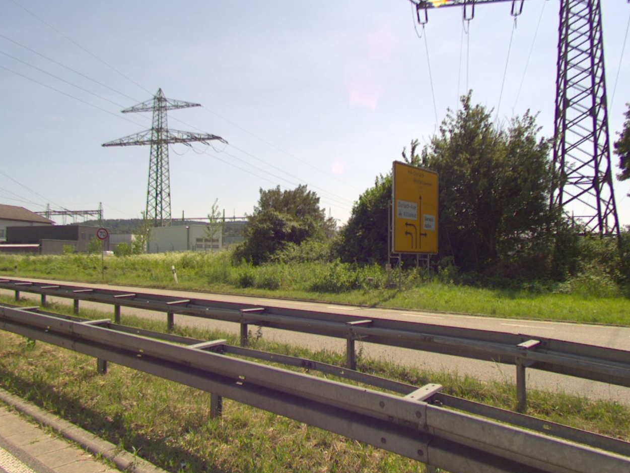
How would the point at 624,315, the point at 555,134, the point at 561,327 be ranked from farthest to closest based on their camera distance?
the point at 555,134
the point at 624,315
the point at 561,327

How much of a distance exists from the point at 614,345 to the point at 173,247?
4293 centimetres

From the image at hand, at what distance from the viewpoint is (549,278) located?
73.4 feet

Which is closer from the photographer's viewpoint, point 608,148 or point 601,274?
point 601,274

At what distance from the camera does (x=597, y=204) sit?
30404mm

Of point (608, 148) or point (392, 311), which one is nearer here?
point (392, 311)

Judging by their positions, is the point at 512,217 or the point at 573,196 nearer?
the point at 512,217

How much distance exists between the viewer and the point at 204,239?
4735 cm

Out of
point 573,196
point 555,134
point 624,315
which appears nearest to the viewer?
point 624,315

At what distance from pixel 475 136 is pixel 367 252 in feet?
27.6

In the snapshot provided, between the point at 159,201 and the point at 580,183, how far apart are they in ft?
171

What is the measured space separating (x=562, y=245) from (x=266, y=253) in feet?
57.9

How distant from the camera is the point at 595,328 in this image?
12913 millimetres

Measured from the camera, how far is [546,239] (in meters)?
23.3

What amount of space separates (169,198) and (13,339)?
64.0 m

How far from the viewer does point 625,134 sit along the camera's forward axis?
24.1m

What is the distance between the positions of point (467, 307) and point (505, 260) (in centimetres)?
813

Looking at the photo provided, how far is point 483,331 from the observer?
11.5 metres

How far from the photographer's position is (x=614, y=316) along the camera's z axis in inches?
574

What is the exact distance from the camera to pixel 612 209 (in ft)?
91.1

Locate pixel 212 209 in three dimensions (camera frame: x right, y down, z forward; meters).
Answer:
(-8.28, -2.17, 40.50)

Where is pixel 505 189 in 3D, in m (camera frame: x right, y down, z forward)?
(9.00, -2.15, 23.99)

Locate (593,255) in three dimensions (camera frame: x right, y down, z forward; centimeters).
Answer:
(1216, 83, 2222)
